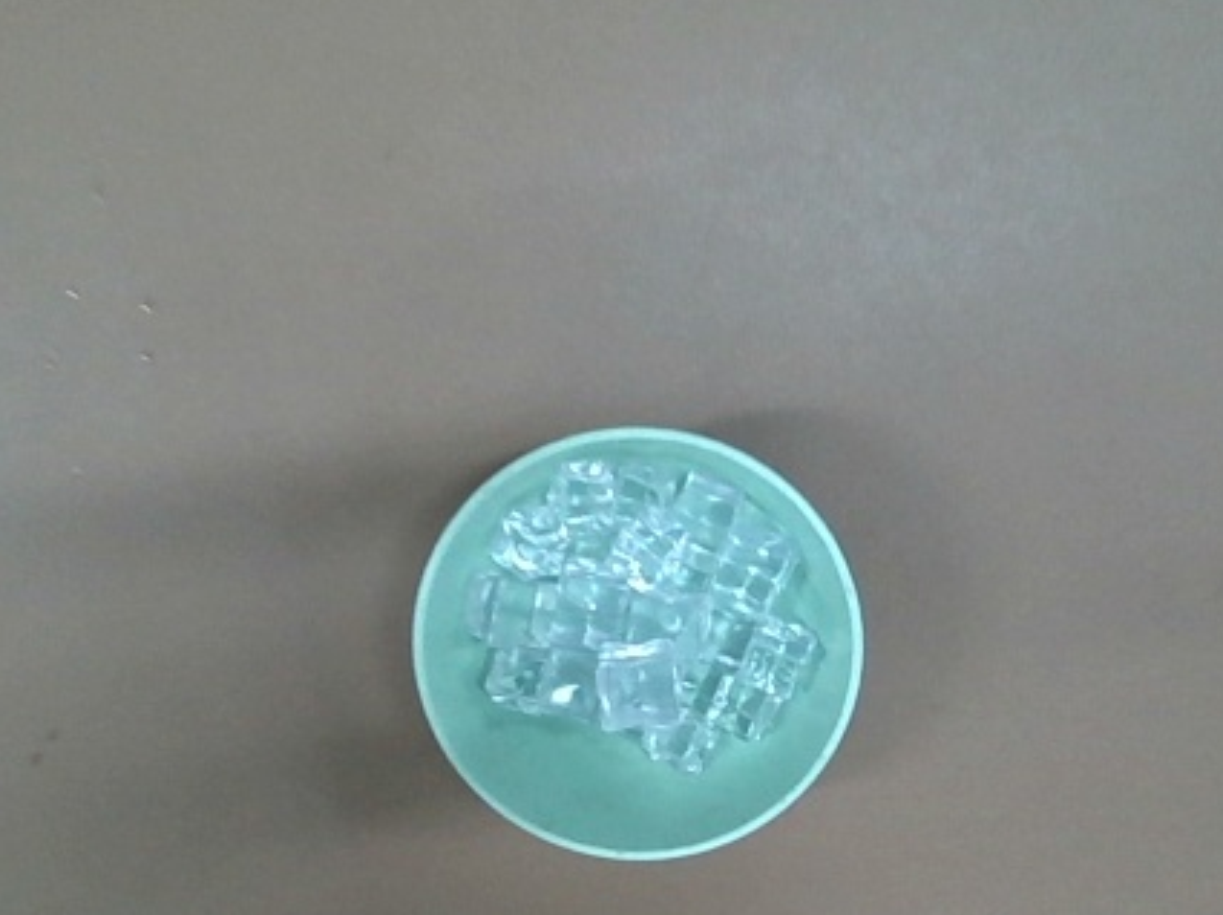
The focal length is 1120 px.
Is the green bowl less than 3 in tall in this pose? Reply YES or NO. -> YES
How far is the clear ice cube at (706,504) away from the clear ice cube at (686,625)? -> about 1.6 in
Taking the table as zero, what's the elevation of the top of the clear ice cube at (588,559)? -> about 1.2 in
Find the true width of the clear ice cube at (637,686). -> about 1.0 in
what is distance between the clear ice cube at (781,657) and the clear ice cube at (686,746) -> about 1.7 in
